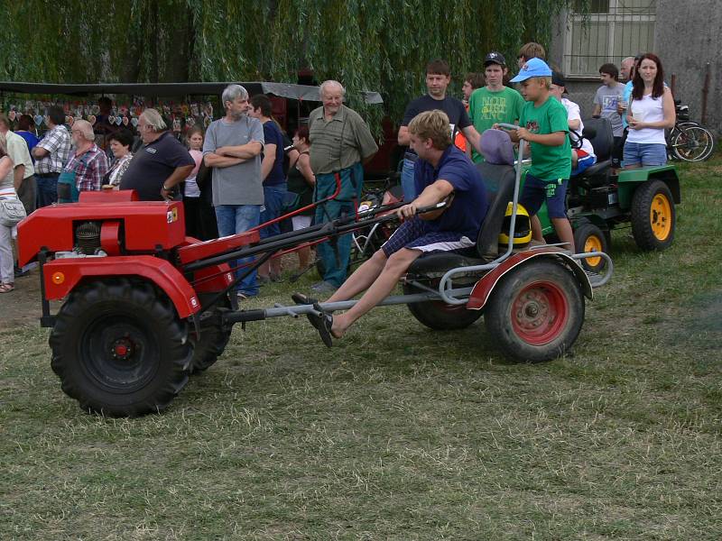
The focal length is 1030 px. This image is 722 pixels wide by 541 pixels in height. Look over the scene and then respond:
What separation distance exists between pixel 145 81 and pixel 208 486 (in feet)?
37.1

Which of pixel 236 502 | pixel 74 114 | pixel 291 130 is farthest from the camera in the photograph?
pixel 291 130

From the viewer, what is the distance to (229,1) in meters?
12.9

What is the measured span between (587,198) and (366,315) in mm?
2604

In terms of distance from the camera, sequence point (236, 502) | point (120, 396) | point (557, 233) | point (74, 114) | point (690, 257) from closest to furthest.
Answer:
1. point (236, 502)
2. point (120, 396)
3. point (557, 233)
4. point (690, 257)
5. point (74, 114)

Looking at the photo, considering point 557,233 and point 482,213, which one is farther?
point 557,233

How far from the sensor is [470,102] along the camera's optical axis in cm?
913

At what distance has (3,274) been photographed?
1004 cm

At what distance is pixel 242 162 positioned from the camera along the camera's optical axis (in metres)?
8.81

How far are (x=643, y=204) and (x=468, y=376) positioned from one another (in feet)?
12.8

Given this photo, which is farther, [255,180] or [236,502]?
[255,180]

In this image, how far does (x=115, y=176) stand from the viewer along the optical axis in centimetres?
920

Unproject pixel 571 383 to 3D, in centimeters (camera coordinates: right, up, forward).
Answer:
(120, -64, 584)

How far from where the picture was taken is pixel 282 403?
569cm

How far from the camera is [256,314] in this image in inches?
229

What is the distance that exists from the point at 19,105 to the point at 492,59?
6.76 meters

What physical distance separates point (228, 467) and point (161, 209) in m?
1.59

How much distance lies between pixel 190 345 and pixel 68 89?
7.44 m

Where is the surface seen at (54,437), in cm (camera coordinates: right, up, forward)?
(-156, -85, 522)

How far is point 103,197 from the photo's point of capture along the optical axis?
5898mm

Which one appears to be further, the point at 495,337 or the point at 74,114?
the point at 74,114

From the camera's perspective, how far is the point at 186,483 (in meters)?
4.52

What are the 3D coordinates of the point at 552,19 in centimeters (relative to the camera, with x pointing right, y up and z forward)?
(295, 386, 1577)
